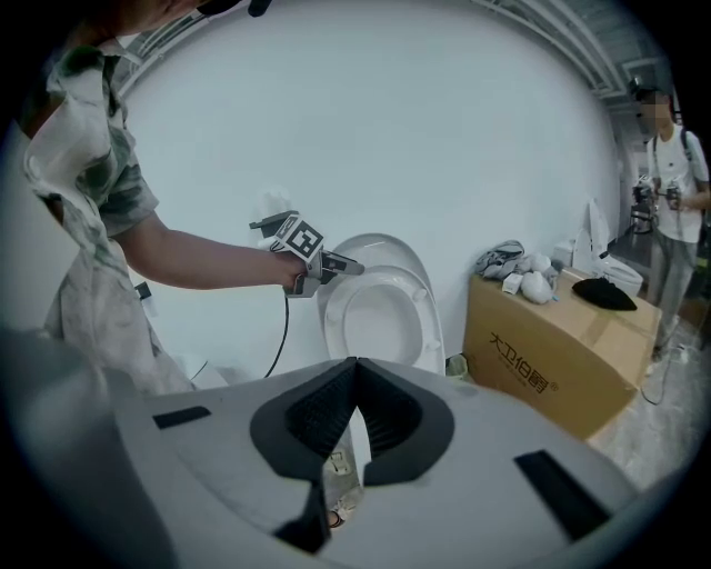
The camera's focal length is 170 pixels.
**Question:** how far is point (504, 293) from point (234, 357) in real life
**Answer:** approx. 150.6 centimeters

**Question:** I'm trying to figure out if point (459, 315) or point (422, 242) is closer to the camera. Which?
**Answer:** point (422, 242)

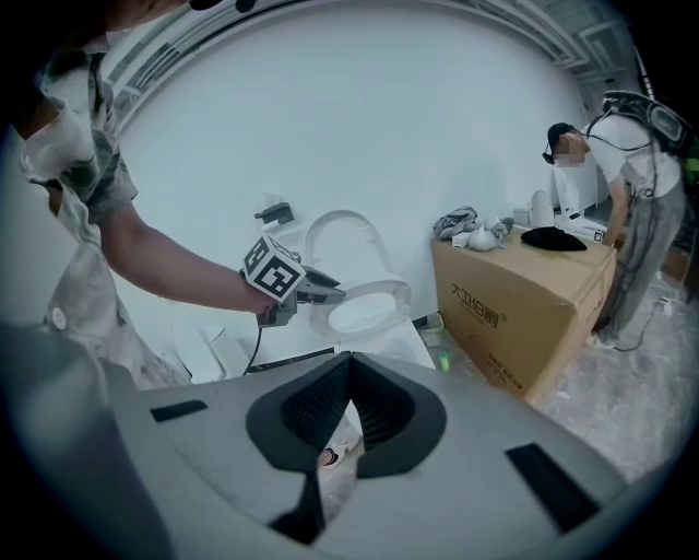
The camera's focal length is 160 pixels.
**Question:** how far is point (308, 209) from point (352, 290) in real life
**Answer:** approx. 71.2 centimeters

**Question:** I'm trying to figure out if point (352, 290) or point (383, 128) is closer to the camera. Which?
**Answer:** point (352, 290)

